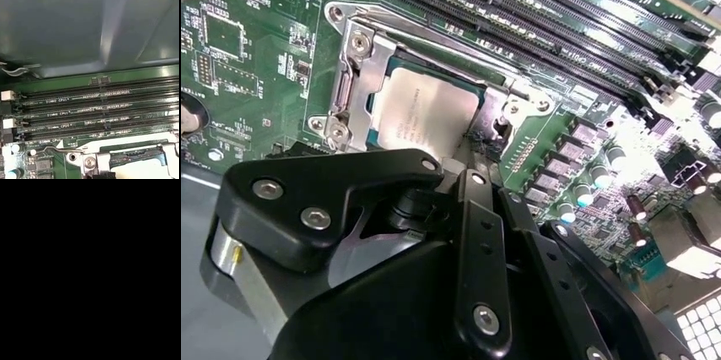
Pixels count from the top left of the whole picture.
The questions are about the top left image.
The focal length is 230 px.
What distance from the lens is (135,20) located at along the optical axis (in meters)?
0.111

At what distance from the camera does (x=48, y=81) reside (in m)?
0.183

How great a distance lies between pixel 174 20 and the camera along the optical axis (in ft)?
0.382

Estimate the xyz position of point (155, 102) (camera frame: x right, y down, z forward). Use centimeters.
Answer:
(5.2, 1.0, 18.0)

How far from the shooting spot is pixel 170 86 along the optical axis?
182 millimetres

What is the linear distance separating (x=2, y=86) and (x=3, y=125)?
3.7cm

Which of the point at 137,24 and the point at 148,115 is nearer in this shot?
the point at 137,24

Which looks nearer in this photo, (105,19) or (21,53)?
(105,19)

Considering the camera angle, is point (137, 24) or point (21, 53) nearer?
point (137, 24)

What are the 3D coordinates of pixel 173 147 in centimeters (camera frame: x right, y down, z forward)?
(6.2, 4.3, 16.9)

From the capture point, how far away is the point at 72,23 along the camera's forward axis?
11.2 centimetres

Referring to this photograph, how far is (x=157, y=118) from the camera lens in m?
0.177

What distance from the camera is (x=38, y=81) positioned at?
183 millimetres

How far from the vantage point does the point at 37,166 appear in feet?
0.545

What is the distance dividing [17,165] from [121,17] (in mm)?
130

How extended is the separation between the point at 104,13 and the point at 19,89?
104mm

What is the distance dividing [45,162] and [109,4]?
0.119 meters
